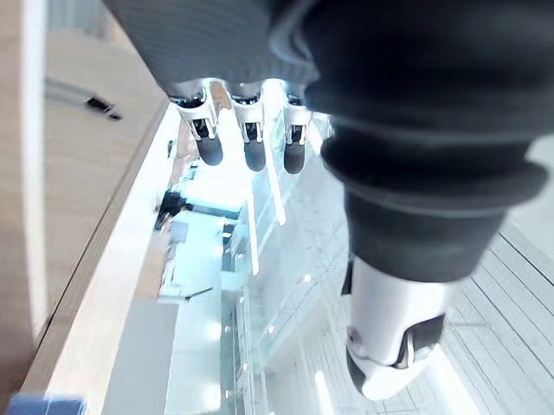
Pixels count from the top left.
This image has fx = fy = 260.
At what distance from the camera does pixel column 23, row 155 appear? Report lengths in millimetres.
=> 142
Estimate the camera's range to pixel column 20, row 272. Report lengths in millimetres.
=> 170
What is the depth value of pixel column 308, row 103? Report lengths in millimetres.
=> 60
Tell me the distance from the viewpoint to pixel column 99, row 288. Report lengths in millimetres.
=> 306
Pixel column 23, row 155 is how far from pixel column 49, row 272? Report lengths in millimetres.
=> 167
